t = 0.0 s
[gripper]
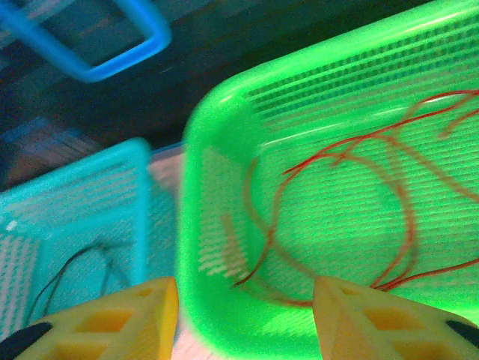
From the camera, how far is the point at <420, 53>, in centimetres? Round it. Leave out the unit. 27
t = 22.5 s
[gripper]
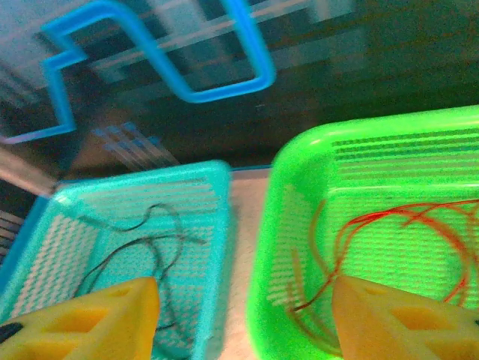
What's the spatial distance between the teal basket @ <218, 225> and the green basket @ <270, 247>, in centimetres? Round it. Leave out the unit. 6
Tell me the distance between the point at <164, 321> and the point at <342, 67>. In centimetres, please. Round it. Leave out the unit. 39
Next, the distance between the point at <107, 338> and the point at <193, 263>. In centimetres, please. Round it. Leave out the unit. 39
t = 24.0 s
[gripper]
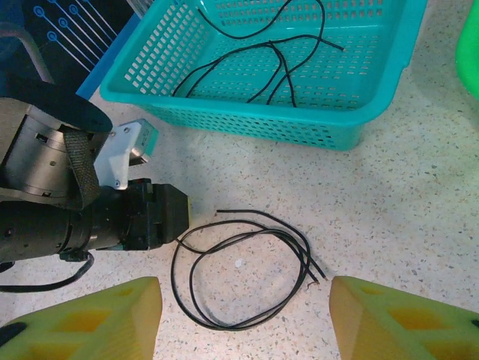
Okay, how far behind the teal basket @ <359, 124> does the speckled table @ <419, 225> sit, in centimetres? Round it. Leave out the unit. 5
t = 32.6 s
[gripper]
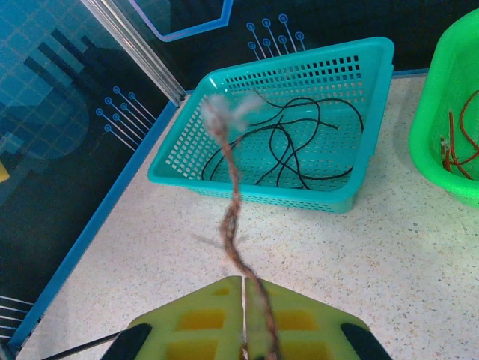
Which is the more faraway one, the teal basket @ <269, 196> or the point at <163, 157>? point at <163, 157>
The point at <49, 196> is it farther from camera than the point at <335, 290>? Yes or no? Yes.
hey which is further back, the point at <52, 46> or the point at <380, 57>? point at <52, 46>
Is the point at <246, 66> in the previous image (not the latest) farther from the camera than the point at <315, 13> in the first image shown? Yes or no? Yes.
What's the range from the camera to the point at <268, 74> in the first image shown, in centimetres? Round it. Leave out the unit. 30
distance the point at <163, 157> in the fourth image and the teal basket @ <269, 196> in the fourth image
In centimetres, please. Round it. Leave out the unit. 24
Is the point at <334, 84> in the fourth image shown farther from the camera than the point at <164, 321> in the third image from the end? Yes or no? Yes.
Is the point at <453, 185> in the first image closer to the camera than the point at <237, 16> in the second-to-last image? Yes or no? Yes.
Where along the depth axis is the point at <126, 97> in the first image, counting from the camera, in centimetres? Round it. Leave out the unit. 38
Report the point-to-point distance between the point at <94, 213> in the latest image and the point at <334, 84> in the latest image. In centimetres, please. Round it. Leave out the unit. 62
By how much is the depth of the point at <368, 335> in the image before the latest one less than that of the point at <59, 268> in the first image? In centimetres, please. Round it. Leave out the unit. 41
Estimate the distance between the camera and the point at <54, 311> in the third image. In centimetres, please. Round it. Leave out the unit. 7
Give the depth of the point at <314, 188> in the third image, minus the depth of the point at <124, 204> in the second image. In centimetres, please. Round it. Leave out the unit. -17
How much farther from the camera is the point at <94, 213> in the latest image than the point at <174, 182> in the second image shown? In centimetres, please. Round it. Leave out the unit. 32
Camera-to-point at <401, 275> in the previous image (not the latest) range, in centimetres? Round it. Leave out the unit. 25
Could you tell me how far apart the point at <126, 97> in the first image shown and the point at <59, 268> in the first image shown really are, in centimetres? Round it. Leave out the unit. 30
